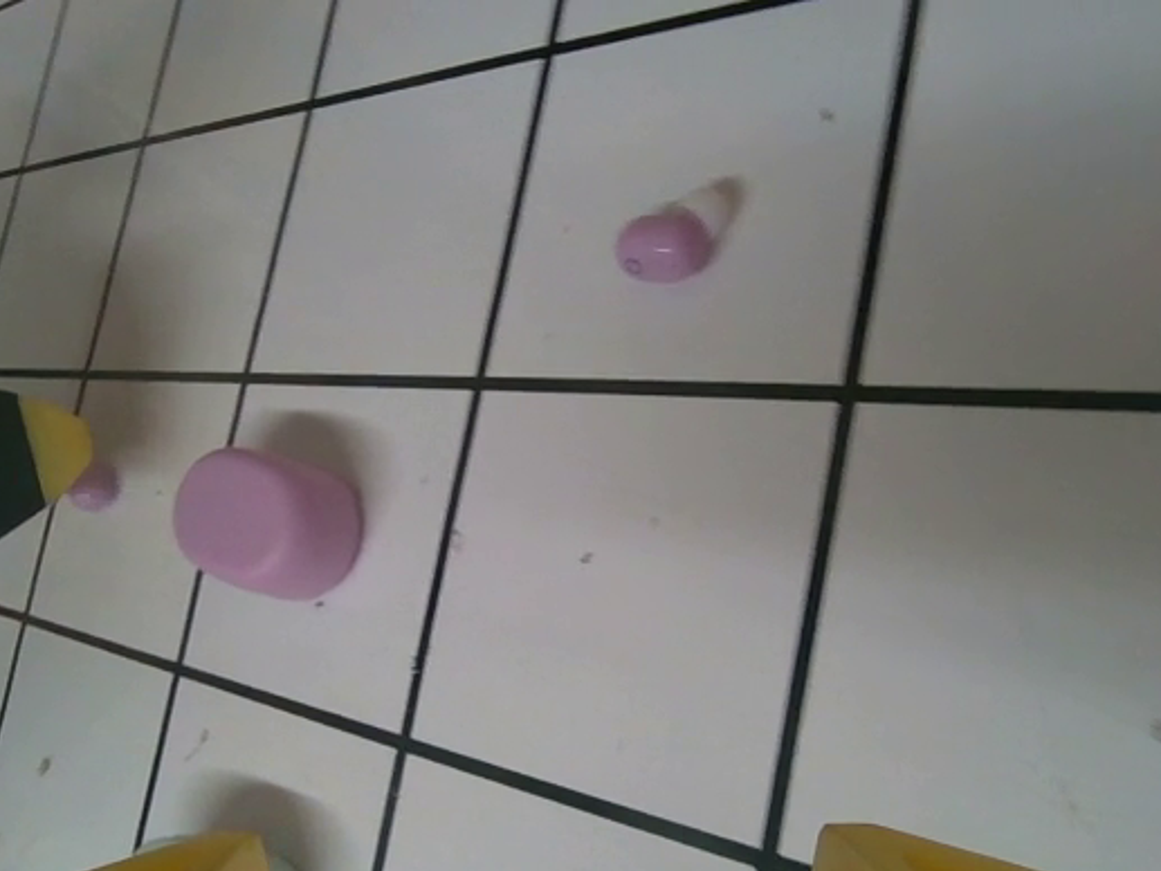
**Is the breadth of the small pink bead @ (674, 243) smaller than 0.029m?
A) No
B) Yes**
B

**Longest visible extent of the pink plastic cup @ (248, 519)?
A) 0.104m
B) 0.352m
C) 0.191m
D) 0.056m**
D

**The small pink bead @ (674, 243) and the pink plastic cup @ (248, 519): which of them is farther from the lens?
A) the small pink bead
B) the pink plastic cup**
B

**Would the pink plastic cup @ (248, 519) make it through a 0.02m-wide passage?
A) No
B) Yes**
A

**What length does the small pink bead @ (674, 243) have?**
0.022m

